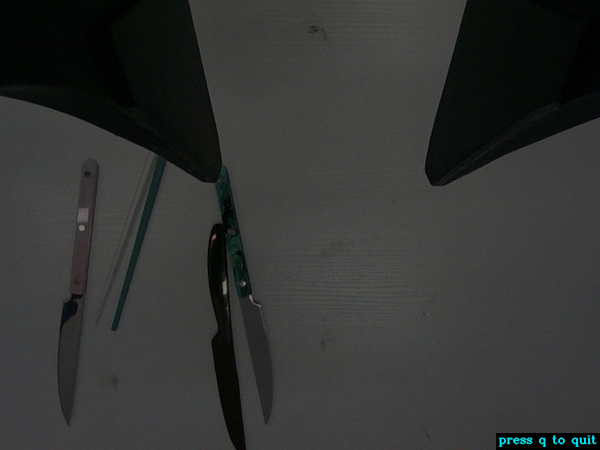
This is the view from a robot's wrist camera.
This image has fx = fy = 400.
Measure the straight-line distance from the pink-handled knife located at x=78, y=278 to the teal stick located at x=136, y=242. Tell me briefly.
Roughly 59 mm in a straight line.
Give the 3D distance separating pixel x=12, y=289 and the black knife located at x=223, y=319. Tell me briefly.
Best guess: 184 mm.
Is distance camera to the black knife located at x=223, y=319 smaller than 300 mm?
no
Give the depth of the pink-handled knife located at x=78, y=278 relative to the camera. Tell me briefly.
The camera is 349 mm from the pink-handled knife located at x=78, y=278.
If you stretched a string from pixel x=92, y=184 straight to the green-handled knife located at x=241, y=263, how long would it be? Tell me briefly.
approx 142 mm
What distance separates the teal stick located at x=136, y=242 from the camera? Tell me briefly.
348 mm from the camera.
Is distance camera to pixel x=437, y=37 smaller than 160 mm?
no
